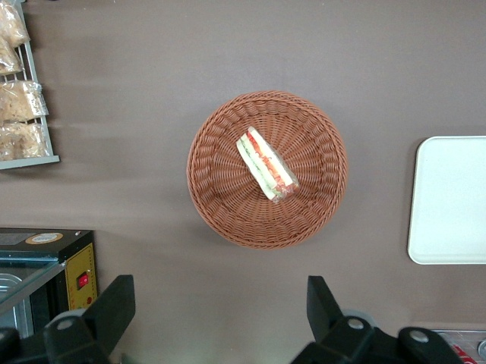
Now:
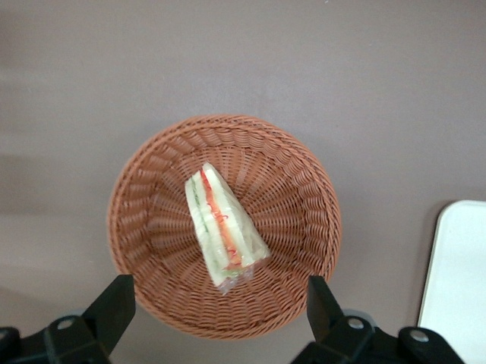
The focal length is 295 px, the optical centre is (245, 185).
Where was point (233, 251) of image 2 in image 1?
[278, 177]
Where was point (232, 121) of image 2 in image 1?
[267, 95]
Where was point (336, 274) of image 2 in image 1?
[347, 199]
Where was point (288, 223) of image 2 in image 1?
[309, 164]
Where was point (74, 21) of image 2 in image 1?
[146, 38]
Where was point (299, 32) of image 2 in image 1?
[305, 28]
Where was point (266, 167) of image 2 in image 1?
[291, 126]
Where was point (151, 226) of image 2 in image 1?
[213, 177]
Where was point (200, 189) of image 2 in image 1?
[249, 144]
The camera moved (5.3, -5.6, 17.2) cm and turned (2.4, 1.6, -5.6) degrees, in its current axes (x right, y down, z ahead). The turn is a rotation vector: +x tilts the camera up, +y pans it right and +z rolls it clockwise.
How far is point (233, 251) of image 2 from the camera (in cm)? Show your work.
In image 1: (278, 177)
Lens distortion: small
Without the rotation = (278, 177) rotated by (-2.4, -1.6, 5.6) degrees = (270, 192)
Parallax in y = 192 - 251 = -59 px
Pixels from centre = 192 - 185 = 7 px
Depth = (focal length * move down - pixels from centre * move ahead) / parallax = (295 * (-5.6) - 7 * 17.2) / (-59) = (-1652 - 120.4) / (-59) = -1772.4 / (-59) = 30.0 cm
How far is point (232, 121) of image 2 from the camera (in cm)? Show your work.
In image 1: (267, 95)
Lens distortion: small
Without the rotation = (267, 95) rotated by (-2.4, -1.6, 5.6) degrees = (266, 111)
Parallax in x = 266 - 232 = 34 px
Pixels from centre = 266 - 245 = 21 px
Depth = (focal length * move right - pixels from centre * move ahead) / parallax = (295 * 5.3 - 21 * 17.2) / 34 = (1563.5 - 361.2) / 34 = 1202.3 / 34 = 35.4 cm
